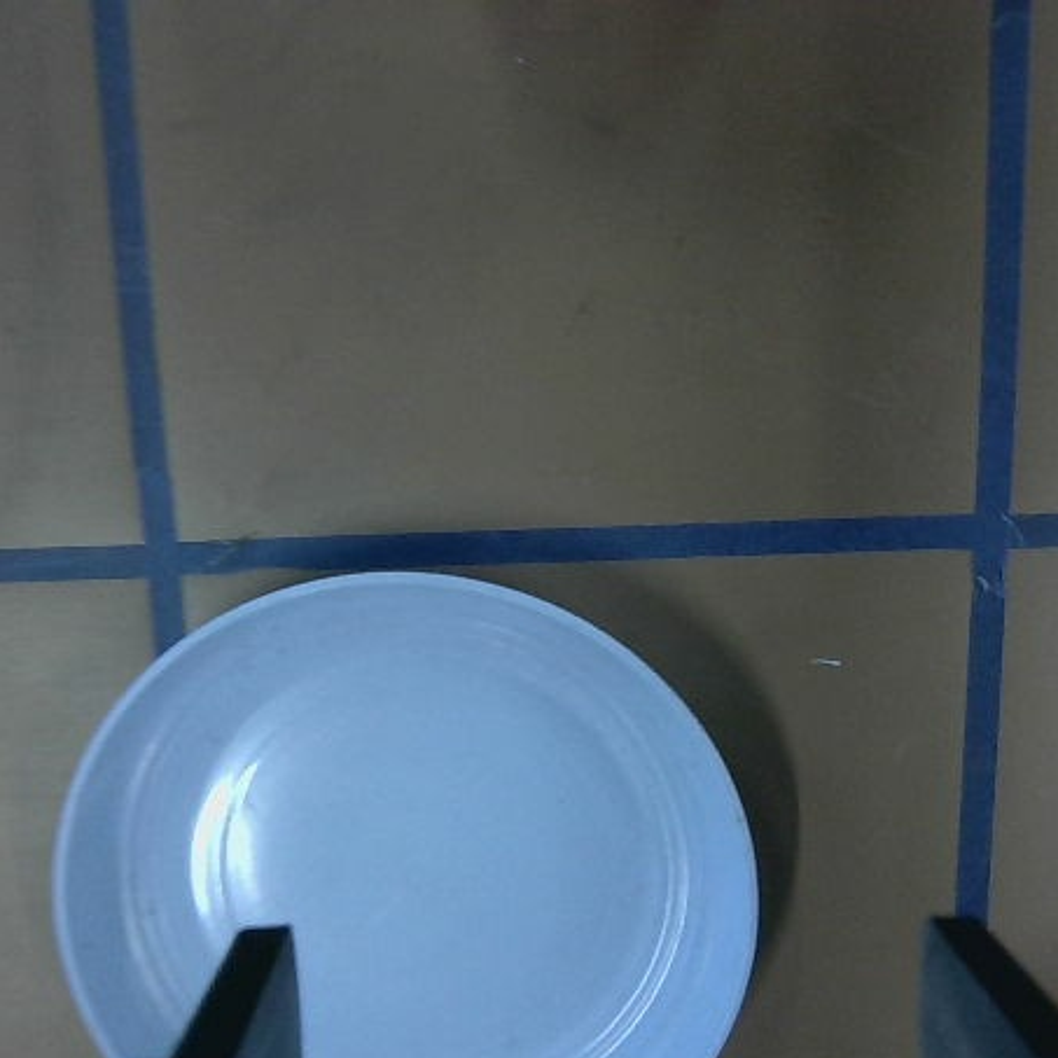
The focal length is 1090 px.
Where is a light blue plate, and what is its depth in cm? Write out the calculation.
Pixel: (412, 769)
Edges: (59, 846), (750, 846)
Size in the image = 750 - 59 = 691 px
Physical size ≈ 19.7 cm
Distance = focal length * physical size / size in the image = 1090 * 19.7 / 691 = 31.1 cm
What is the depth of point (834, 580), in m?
0.311
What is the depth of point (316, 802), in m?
0.325
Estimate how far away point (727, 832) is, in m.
0.307
